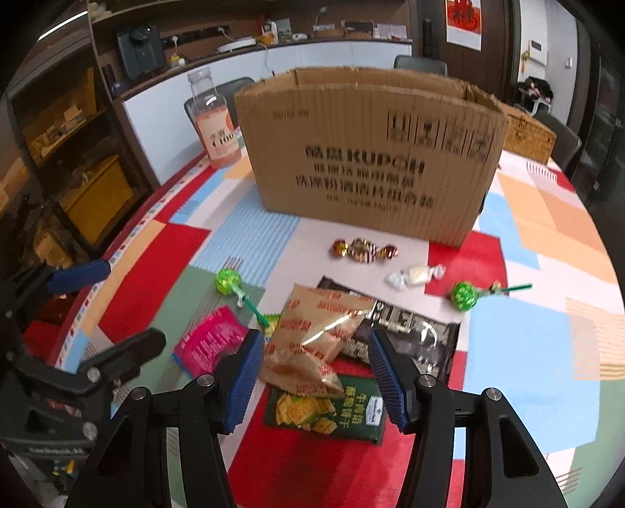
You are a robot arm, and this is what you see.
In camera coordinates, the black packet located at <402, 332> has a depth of 16.8 cm.
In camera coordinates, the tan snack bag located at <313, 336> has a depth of 14.2 cm.
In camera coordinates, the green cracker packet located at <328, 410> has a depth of 14.2 cm.
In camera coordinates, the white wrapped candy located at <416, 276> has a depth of 20.3 cm.
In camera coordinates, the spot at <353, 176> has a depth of 20.2 cm.
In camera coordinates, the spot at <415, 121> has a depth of 13.9 cm.
